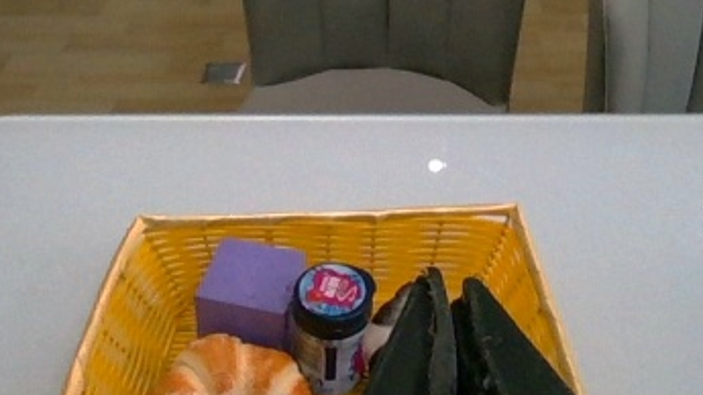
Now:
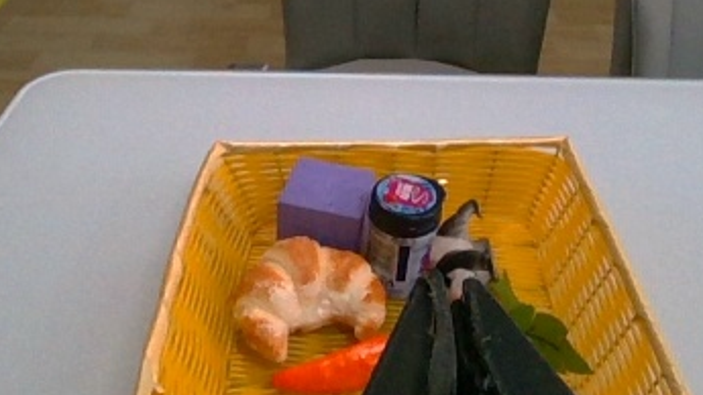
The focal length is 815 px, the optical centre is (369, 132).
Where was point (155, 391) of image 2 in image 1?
out of view
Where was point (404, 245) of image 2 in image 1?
[330, 347]
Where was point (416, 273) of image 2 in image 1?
[346, 372]
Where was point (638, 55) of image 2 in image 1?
[612, 75]
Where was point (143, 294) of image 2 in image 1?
[57, 390]
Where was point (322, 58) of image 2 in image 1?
[289, 69]
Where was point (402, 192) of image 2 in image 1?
[327, 288]
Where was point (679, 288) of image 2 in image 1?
[637, 372]
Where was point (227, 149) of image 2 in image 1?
[149, 224]
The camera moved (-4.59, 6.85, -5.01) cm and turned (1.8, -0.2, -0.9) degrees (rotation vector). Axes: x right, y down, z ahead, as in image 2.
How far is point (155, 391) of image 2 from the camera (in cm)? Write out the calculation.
In image 1: out of view, so can't triangulate
Depth by eye: about 41.9 cm
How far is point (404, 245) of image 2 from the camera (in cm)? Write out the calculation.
In image 1: (330, 347)
Lens distortion: small
Without the rotation = (330, 347) rotated by (-1.8, 0.2, 0.9) degrees = (329, 374)
Disparity in y = 374 - 245 = 129 px
Pixels from centre = 374 - 132 = 242 px
Depth = (focal length * move down - pixels from centre * move ahead) / disparity = (815 * 6.85 - 242 * (-5.01)) / 129 = (5582.75 - (-1212.42)) / 129 = 6795.17 / 129 = 52.7 cm
